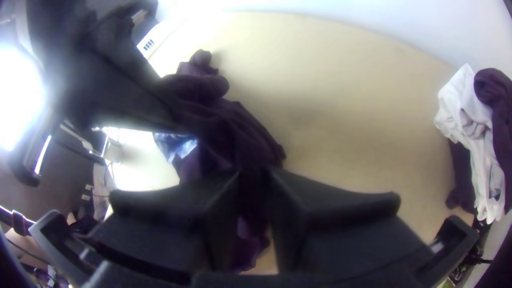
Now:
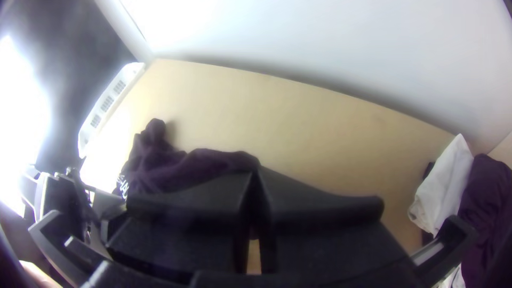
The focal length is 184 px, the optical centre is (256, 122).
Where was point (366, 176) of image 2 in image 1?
[395, 87]
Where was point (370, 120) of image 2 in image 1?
[393, 50]
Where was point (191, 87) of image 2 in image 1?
[234, 27]
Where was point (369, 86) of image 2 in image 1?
[390, 31]
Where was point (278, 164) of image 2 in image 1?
[321, 73]
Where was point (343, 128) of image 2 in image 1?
[371, 52]
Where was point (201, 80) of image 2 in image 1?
[243, 22]
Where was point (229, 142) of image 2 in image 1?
[275, 60]
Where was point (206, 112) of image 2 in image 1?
[251, 42]
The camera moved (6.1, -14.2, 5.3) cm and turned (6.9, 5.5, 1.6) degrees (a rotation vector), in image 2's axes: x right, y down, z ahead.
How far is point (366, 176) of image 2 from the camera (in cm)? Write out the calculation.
Match in image 1: (395, 87)
Lens distortion: too large to triangulate
Depth ≈ 27.9 cm
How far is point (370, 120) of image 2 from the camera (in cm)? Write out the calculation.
Match in image 1: (393, 50)
Lens distortion: too large to triangulate
Depth ≈ 33.2 cm
